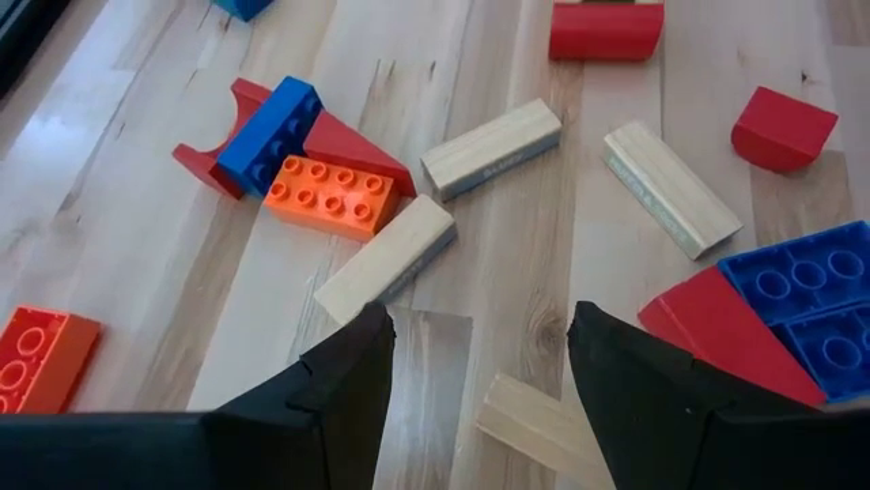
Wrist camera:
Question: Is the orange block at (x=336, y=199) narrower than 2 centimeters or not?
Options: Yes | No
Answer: No

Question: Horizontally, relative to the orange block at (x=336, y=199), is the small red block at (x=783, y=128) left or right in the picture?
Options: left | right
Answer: right

